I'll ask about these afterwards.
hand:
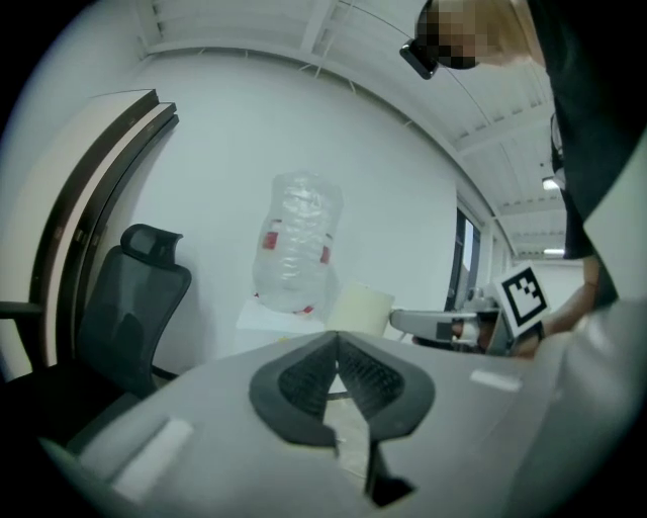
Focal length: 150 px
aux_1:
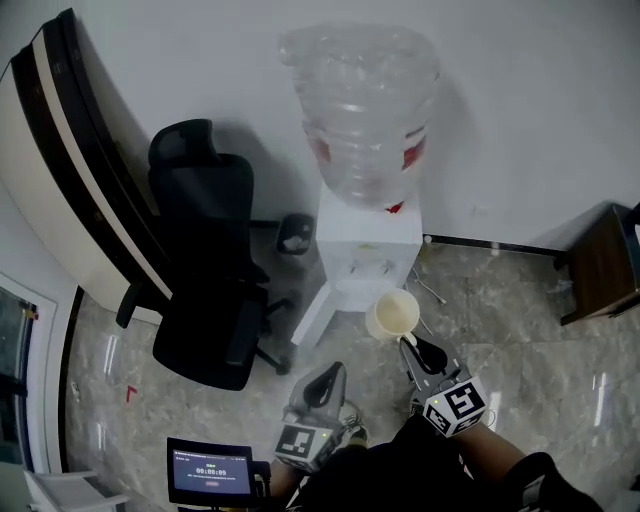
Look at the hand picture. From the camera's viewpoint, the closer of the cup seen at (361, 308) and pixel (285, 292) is the cup seen at (361, 308).
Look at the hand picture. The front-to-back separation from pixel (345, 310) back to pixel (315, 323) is 30.9 centimetres.
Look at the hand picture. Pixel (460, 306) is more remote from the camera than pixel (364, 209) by 105.1 centimetres.
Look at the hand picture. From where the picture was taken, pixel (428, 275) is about 128.2 centimetres away.
